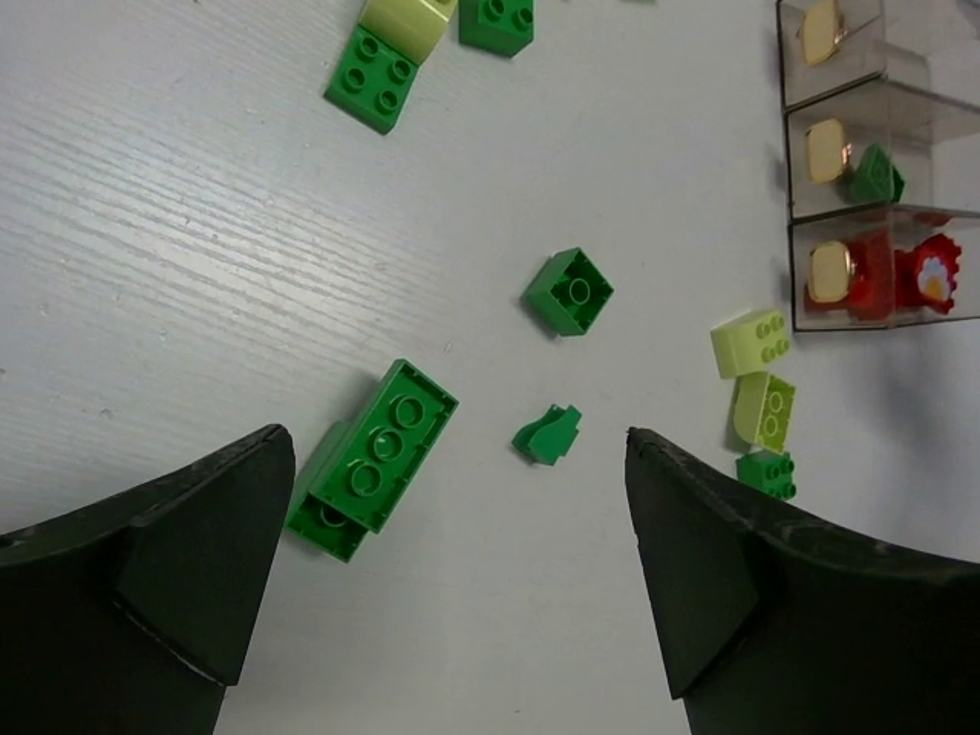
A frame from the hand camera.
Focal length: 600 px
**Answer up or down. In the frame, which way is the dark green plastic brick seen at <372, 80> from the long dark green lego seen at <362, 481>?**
up

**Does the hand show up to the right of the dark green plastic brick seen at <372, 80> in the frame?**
yes

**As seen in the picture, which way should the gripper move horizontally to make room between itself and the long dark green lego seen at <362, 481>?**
right

